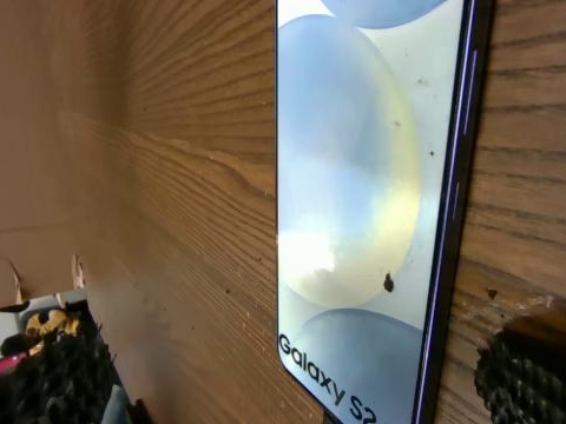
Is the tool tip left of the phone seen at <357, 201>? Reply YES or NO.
YES
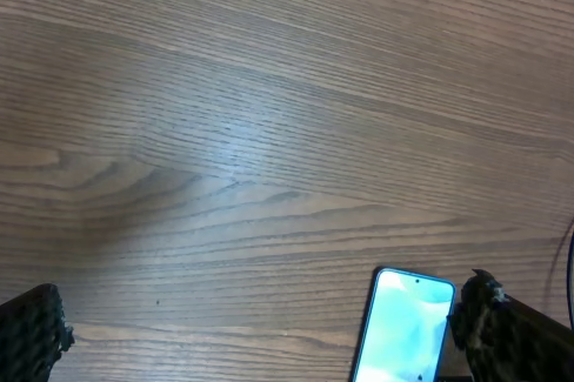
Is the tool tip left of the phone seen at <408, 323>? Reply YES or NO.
YES
